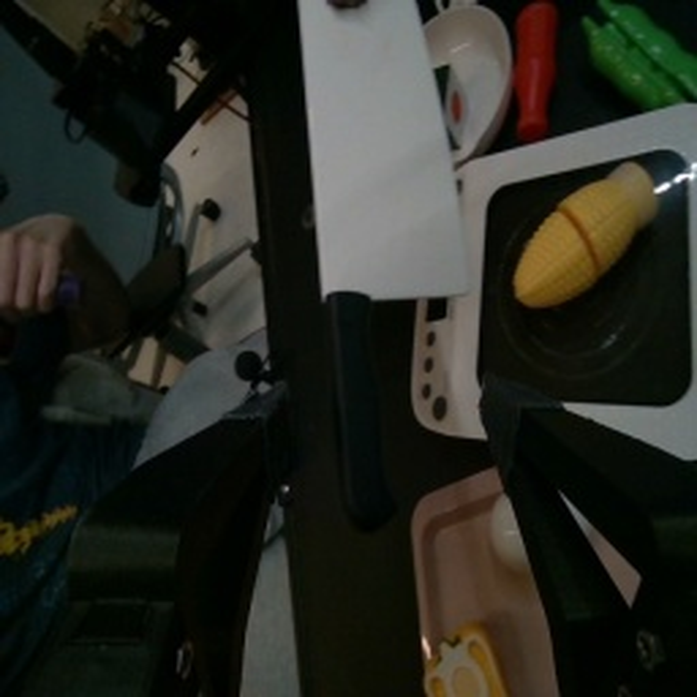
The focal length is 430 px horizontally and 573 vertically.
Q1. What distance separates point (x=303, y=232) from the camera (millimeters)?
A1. 424 millimetres

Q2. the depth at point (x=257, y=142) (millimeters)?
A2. 500 millimetres

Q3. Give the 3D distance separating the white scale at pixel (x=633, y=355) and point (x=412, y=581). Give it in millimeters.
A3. 177 millimetres

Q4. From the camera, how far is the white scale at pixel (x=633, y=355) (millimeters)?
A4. 250 millimetres

